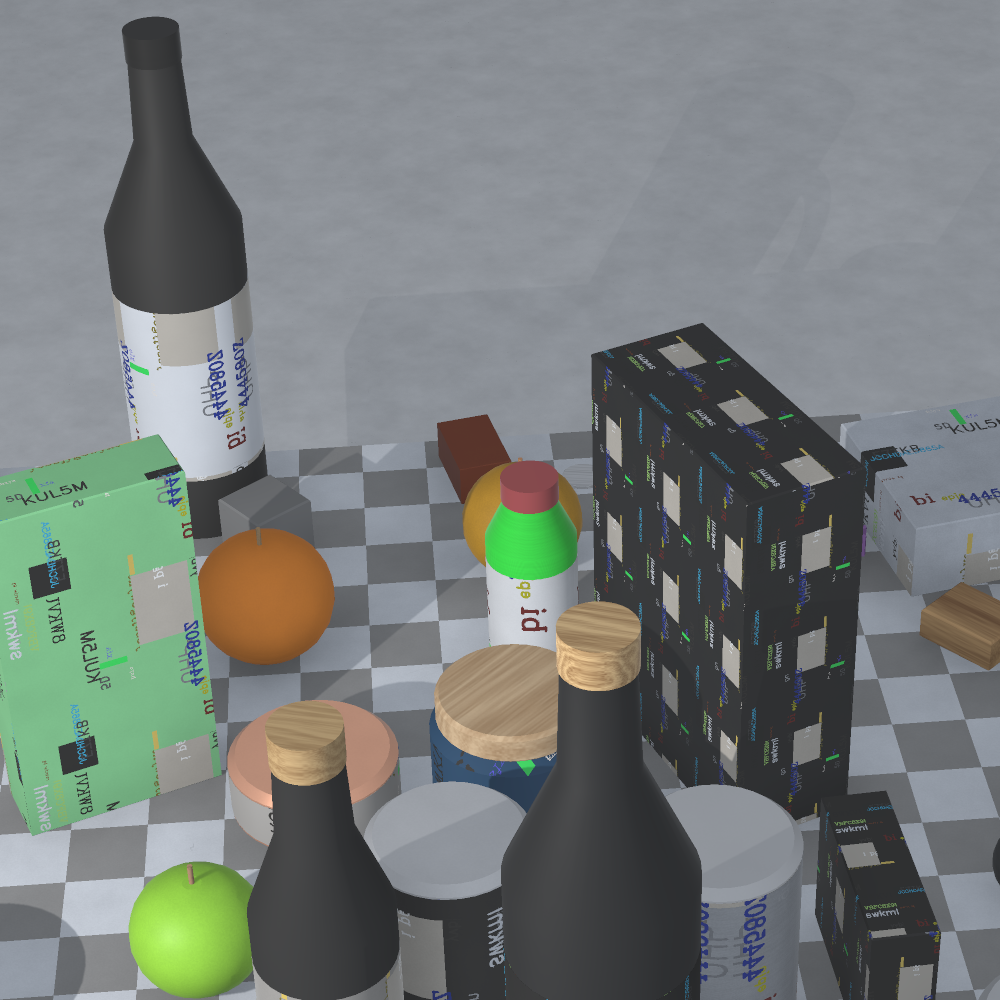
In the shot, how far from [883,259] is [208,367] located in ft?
6.138

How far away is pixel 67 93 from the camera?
3.634 meters

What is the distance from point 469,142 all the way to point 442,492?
2.013 metres

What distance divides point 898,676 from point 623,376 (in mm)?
251

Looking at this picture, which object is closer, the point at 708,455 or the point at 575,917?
the point at 575,917

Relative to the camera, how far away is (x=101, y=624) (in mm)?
1221

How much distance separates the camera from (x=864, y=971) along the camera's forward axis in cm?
110.8

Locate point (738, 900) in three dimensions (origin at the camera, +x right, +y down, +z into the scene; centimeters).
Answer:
(9.9, 16.7, 106.3)

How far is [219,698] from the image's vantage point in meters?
1.355

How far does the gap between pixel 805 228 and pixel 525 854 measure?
2.367 meters

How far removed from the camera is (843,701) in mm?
1226

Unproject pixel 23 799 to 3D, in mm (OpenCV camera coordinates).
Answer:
(-235, 148, 1262)

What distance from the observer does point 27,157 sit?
3470mm

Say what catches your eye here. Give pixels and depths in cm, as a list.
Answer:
- coin (579, 476): 151.6 cm
- bottle (601, 842): 92.6 cm

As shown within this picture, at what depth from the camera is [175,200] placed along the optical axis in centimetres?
136.9

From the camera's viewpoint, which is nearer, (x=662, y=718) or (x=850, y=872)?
(x=850, y=872)

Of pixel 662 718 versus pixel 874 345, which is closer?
pixel 662 718

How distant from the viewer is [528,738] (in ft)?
3.803
